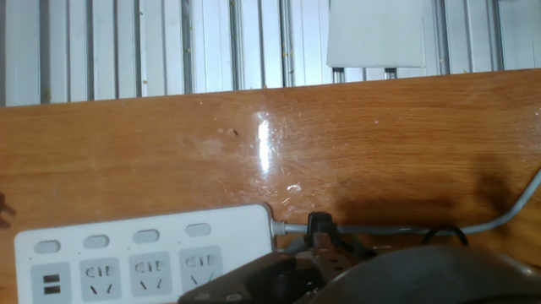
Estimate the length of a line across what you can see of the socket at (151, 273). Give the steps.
Actual size: about 3.3 cm
Opposite edges: (130, 276), (170, 272)
Size in the image = sqrt((170 - 130)^2 + (276 - 272)^2) = 40 px
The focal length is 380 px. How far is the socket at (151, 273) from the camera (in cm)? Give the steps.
Distance = focal length * actual size / size in the image = 380 * 3.3 / 40 = 31.4 cm
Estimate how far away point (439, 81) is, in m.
0.332
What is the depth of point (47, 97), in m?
0.360
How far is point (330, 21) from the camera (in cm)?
34.4
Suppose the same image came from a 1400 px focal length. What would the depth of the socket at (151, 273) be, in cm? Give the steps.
Distance = focal length * actual size / size in the image = 1400 * 3.3 / 40 = 115.5 cm
